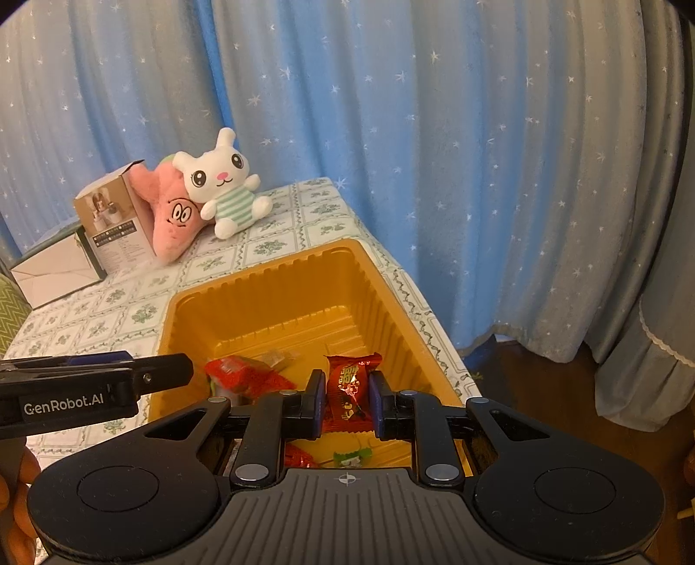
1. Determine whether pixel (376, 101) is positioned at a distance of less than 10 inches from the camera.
no
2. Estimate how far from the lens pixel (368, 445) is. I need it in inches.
~9.3 inches
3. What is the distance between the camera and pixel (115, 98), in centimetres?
~57.4 centimetres
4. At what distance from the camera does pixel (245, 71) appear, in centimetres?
~54.6 centimetres
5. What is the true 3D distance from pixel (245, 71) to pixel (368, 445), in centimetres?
~71.8 centimetres
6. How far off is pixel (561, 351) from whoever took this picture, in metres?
~1.029 metres
